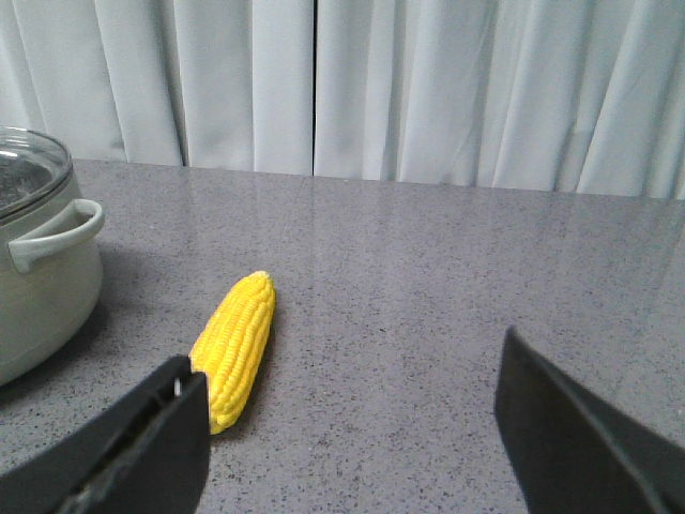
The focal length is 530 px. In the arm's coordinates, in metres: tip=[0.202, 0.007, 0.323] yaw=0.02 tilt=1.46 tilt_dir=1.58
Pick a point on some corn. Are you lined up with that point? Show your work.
Corn: at (227, 352)
Spot straight below the gripper: below the picture
Offset right in the picture ≈ -0.083 m
Offset up in the picture ≈ 0.210 m
Picture right, in the arm's axes = (cos(yaw), sin(yaw)) = (cos(0.02), sin(0.02)) = (1.000, 0.020)
Picture up, in the arm's axes = (-sin(yaw), cos(yaw)) = (-0.020, 1.000)
Move = offset right · picture right + offset up · picture up = -0.083 · (1.000, 0.020) + 0.210 · (-0.020, 1.000) = (-0.087, 0.208) m
New position = tip + move = (0.202, 0.007) + (-0.087, 0.208) = (0.115, 0.215) m
Distance to move = √((-0.087)² + 0.208²) = 0.225 m
Lined up (within 0.02 m)? 0.225 ≥ 0.02, so no
